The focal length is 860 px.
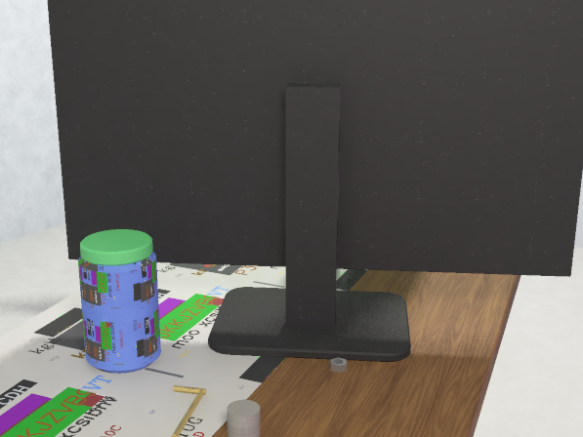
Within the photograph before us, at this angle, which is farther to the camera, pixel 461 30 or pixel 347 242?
pixel 347 242

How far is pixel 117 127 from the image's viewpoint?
93.0 centimetres

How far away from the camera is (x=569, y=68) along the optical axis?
2.859 feet

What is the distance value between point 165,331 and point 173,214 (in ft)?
0.44

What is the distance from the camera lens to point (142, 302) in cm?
85.6

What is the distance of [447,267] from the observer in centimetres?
94.8

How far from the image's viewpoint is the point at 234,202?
945 millimetres

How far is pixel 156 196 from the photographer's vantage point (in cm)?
95.1

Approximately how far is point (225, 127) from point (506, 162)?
300mm

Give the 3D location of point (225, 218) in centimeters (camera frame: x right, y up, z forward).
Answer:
(-7.4, 0.1, 95.2)

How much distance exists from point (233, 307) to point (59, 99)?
1.017ft

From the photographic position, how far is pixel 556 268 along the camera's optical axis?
0.94 metres

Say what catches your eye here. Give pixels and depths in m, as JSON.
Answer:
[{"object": "jar", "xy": [119, 300], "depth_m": 0.844}, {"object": "monitor", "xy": [326, 139], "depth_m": 0.888}, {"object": "cylinder", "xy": [243, 421], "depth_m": 0.747}, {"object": "hex key", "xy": [190, 409], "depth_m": 0.798}]

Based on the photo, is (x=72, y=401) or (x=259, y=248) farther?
(x=259, y=248)

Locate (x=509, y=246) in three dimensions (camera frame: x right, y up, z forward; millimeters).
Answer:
(236, -30, 934)

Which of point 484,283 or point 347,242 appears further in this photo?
point 484,283

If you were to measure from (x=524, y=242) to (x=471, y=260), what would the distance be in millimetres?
60

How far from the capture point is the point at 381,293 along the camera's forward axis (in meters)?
1.05
